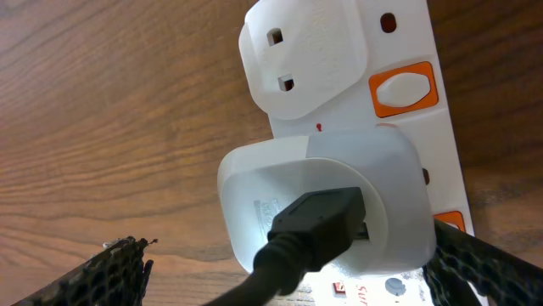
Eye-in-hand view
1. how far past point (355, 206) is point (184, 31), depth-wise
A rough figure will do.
10 centimeters
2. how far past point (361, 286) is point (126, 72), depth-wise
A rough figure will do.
8 centimeters
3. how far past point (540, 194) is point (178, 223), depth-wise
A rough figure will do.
9 centimeters
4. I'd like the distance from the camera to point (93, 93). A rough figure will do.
21 centimeters
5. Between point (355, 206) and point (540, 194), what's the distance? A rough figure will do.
9 centimeters
